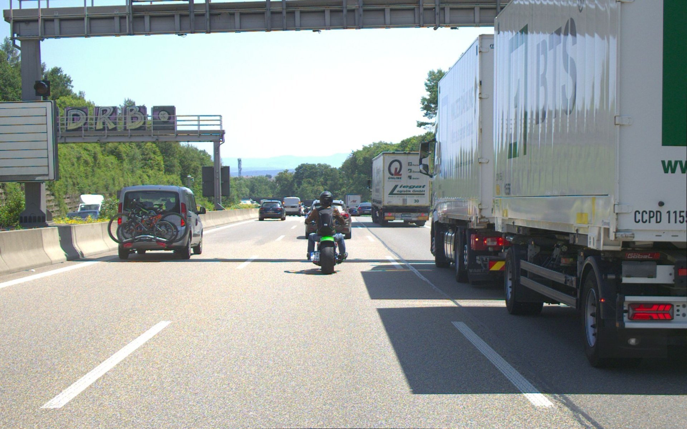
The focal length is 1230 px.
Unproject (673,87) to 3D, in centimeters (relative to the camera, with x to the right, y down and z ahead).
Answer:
(245, -90, 904)

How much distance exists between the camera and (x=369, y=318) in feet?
51.1

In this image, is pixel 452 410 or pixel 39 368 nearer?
pixel 452 410

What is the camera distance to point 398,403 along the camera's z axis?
9.22m

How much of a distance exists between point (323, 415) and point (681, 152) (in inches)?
128

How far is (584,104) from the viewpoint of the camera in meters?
11.4

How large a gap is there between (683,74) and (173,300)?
34.8 feet

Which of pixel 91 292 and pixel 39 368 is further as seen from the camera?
pixel 91 292

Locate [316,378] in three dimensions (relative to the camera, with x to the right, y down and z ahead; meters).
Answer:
(-0.21, 1.42, 10.43)

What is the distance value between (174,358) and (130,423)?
129 inches

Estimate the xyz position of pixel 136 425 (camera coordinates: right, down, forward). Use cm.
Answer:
(-137, 143, 819)

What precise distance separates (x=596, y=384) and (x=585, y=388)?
4.0 inches

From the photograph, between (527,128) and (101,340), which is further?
(527,128)

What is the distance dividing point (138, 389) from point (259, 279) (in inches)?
531

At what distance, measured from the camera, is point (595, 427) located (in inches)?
326

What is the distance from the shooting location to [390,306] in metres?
17.5

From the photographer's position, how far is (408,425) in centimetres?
829

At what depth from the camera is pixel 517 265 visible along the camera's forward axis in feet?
58.8

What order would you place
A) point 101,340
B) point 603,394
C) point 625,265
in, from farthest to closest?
point 101,340, point 625,265, point 603,394

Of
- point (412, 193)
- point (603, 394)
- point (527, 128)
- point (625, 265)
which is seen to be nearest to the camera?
point (603, 394)

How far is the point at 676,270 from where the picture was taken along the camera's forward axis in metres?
9.71

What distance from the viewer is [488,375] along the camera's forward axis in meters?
10.6

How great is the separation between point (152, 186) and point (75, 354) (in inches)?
687
